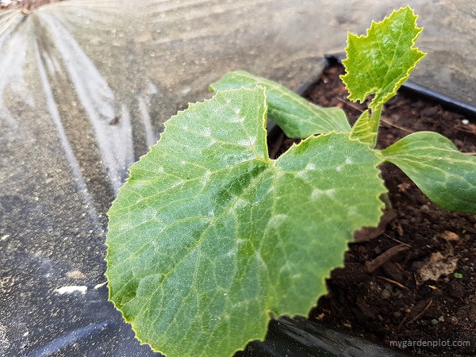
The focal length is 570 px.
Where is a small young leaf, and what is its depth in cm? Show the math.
Pixel: (288, 107)
Opposite edges: (223, 77), (348, 131)
Size in pixels = √((348 − 223)² + (131 − 77)²) = 136 px
Physical size ≈ 6.3 cm
Distance = focal length × physical size / size in pixels = 570 × 6.3 / 136 = 26.4 cm
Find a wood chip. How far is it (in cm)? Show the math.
Pixel: (385, 257)
Opposite edges: (366, 269), (405, 245)
Size in pixels = √((405 − 366)² + (269 − 245)²) = 46 px
Physical size ≈ 2.1 cm
Distance = focal length × physical size / size in pixels = 570 × 2.1 / 46 = 26.0 cm
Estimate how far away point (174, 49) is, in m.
0.347
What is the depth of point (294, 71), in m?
0.349
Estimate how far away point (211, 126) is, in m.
0.236
